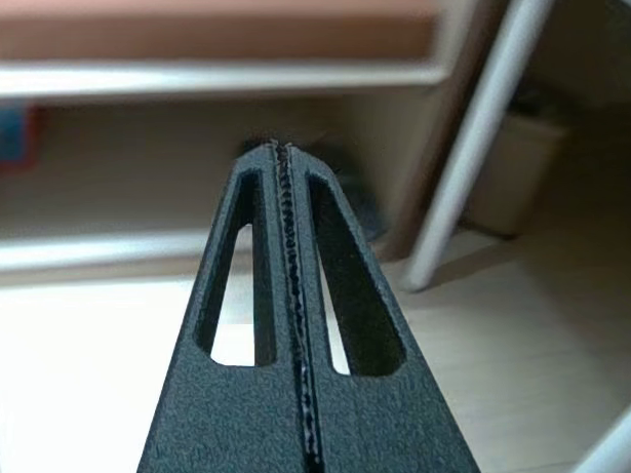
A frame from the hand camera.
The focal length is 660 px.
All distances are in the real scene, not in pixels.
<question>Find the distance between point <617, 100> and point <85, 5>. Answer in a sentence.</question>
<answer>The direct distance between point <617, 100> and point <85, 5> works out to 5.2 feet.</answer>
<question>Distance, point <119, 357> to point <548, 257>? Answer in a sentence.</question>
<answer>The real-world distance between point <119, 357> and point <548, 257> is approximately 3.0 feet.</answer>
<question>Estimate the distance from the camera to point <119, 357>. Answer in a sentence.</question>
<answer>From where the picture was taken, point <119, 357> is about 3.6 feet away.</answer>
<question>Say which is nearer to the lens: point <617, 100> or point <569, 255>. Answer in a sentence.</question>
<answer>Of point <617, 100> and point <569, 255>, the shallower in depth is point <569, 255>.</answer>
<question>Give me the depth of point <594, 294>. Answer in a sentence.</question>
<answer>Seen from the camera, point <594, 294> lies at a depth of 4.6 feet.</answer>
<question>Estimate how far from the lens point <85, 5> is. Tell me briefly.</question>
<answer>Measured from the camera, point <85, 5> is 2.9 feet away.</answer>
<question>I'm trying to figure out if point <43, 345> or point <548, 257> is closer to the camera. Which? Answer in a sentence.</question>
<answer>When point <43, 345> and point <548, 257> are compared by distance to the camera, the closer is point <43, 345>.</answer>
